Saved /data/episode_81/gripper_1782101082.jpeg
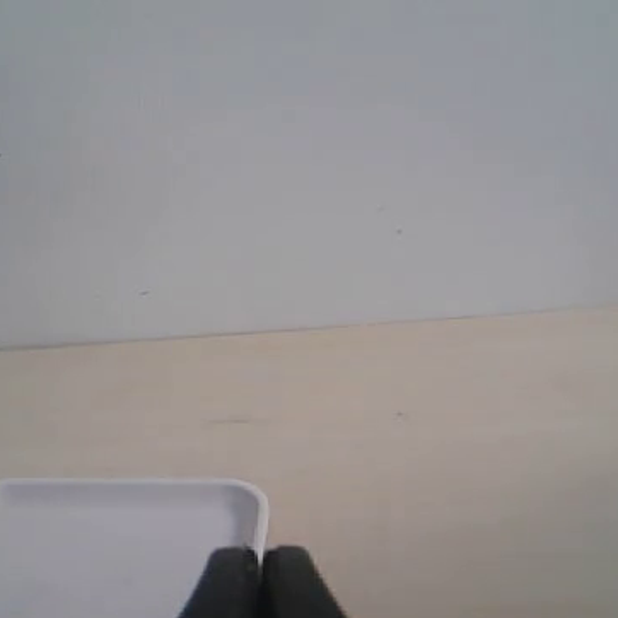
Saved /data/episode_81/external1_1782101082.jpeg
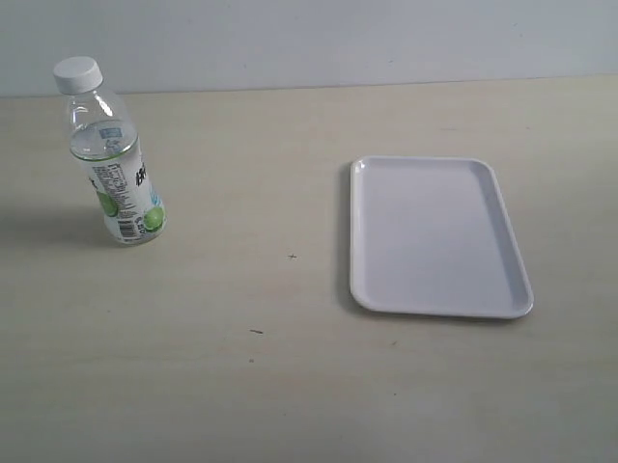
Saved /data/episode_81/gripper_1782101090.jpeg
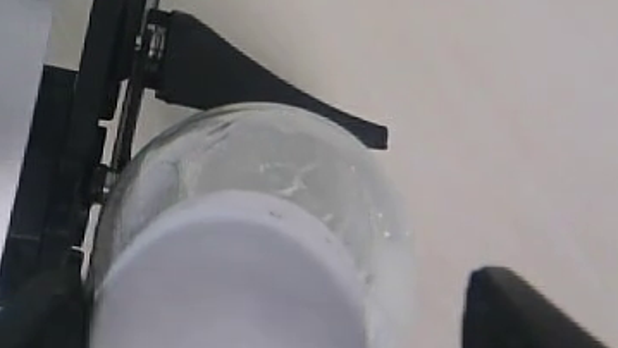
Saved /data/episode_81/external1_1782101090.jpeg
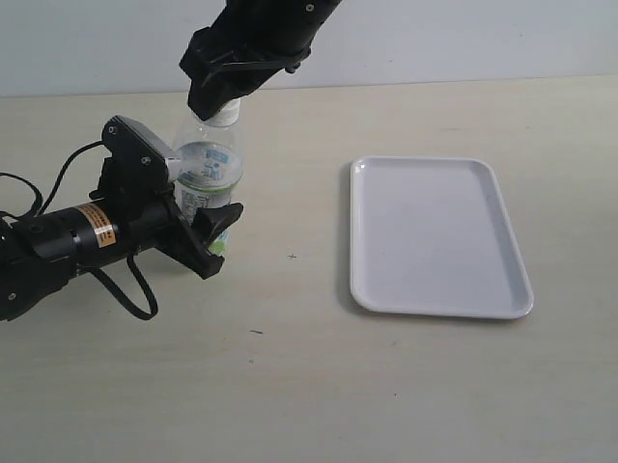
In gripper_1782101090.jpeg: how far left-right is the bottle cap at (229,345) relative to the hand Centering the tool tip on the bottle cap at (229,345) calls for a sideways translation of 0.7 cm left.
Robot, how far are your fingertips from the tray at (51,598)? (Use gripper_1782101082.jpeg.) The distance from the fingertips to the tray at (51,598) is 35.3 cm.
